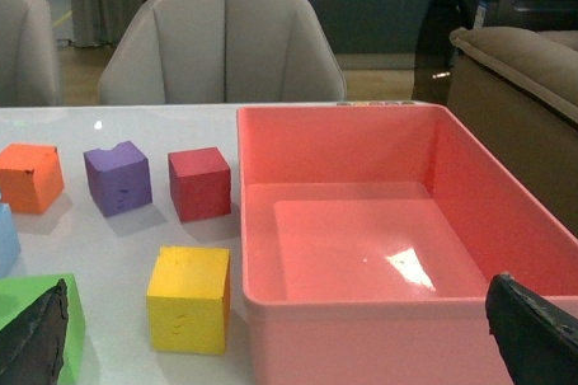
**In the wrist camera image, does the purple cube seen at (120, 169) need to be moved right or left to be at the pink bin seen at (383, 217)?
[A] right
[B] left**
A

**How do I get the pink bin seen at (383, 217) to the location of the yellow cube seen at (187, 292)? Answer in camera directions: left/right, up/down, forward/back.
[A] 21.3 centimeters left / 4.3 centimeters down / 19.0 centimeters back
[B] 21.3 centimeters right / 4.3 centimeters down / 19.0 centimeters back
[C] 21.3 centimeters left / 4.3 centimeters up / 19.0 centimeters back
[D] 21.3 centimeters right / 4.3 centimeters up / 19.0 centimeters back**
A

**Is the purple cube seen at (120, 169) narrower than a width of 3 centimeters?
[A] Yes
[B] No**
B

**Would you say the purple cube seen at (120, 169) is farther from the viewer than the yellow cube seen at (187, 292), or closer to the viewer?
[A] closer
[B] farther**
B

**To bring the yellow cube seen at (187, 292) over to the purple cube seen at (120, 169), does the robot need to move it down or up in the image?
[A] up
[B] down**
A

**With the gripper fingers opening to 10 centimeters, is the yellow cube seen at (187, 292) narrow enough to fit between them?
[A] No
[B] Yes**
B

